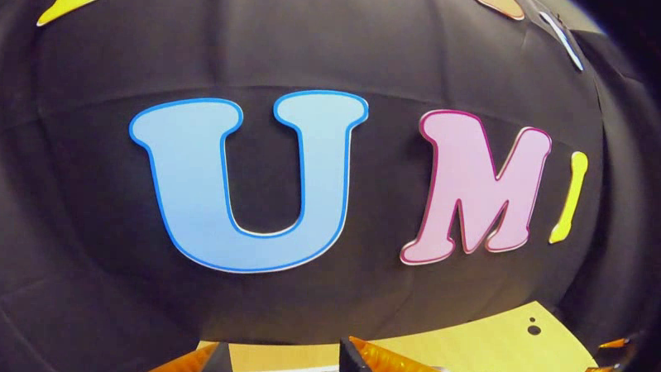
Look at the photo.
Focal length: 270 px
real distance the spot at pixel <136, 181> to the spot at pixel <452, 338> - 85.8 centimetres
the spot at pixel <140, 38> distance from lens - 26.0 centimetres
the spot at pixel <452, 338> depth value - 57.6 centimetres
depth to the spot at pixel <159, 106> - 29.8 centimetres
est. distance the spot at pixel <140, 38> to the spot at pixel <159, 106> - 14.3 centimetres
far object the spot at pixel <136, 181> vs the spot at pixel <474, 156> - the spot at pixel <474, 156>
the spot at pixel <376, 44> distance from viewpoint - 34.6 centimetres
